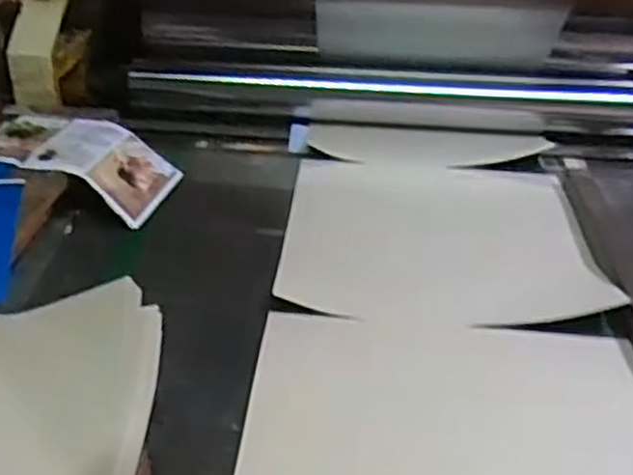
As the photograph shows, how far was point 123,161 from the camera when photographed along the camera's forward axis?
117.1 cm

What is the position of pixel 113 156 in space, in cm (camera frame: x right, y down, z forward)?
(-32.5, -12.9, 115.6)

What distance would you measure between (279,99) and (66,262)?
65.9 cm

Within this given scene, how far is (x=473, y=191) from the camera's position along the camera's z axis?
1.253 metres

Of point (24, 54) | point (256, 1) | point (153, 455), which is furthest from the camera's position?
point (256, 1)

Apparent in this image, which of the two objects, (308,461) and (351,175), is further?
(351,175)

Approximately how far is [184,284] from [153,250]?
9.8 centimetres

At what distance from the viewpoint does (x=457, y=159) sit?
1417 mm

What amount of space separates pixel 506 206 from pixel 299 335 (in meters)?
0.476

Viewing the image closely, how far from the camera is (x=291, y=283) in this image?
99.5 cm

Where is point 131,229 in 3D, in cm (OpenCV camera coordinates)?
(-28.3, -1.3, 110.6)

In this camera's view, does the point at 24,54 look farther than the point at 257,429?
Yes

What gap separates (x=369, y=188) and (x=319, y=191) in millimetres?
91

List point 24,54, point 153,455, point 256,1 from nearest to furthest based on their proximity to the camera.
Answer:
point 153,455 < point 24,54 < point 256,1

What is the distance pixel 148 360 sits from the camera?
2.027 ft

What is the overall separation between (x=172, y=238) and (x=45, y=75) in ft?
1.622

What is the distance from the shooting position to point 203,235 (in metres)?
0.990

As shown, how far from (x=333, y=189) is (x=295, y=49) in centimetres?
36.0

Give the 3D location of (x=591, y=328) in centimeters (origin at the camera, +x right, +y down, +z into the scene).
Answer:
(35.1, 11.6, 94.3)

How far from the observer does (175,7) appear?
4.552 ft

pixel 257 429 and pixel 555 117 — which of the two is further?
pixel 555 117

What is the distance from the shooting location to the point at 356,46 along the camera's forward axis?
141.9 centimetres

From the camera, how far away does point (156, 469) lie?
28.17 inches
